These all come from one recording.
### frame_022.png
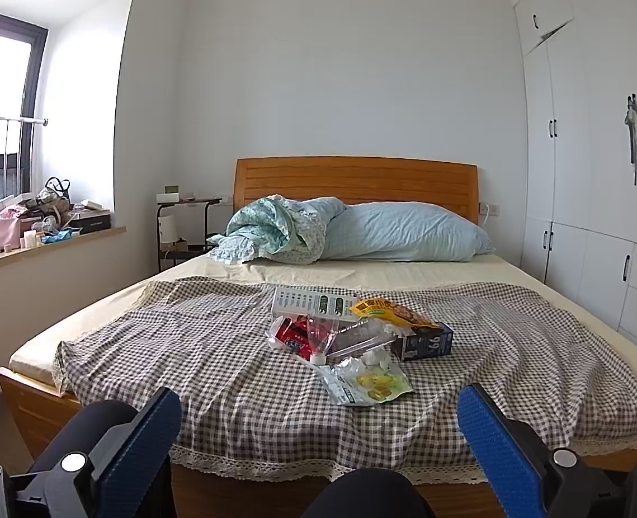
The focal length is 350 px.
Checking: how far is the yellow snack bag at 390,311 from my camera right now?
2.2 ft
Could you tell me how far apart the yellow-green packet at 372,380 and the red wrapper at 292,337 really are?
0.6 ft
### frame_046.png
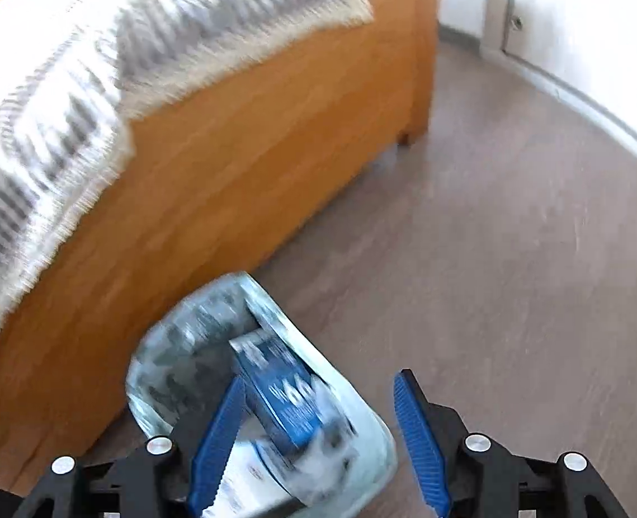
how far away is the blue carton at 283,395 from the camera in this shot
1.1 ft
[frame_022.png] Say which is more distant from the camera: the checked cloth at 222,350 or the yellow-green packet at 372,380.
The checked cloth
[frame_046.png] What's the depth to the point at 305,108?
1.3 ft
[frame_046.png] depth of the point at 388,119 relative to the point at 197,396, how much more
0.4 ft
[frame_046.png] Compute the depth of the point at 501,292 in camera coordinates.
1.7 ft
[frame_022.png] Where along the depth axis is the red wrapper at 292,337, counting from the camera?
2.3 ft
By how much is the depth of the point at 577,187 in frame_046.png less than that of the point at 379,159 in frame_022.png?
5.7 ft
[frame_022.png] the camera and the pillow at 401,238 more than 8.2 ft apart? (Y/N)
N
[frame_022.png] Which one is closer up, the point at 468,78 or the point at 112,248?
The point at 112,248
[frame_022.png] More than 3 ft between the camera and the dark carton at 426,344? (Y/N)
N
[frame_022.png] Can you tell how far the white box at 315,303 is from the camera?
2.6 ft
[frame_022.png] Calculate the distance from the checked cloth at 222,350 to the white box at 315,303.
0.8 ft
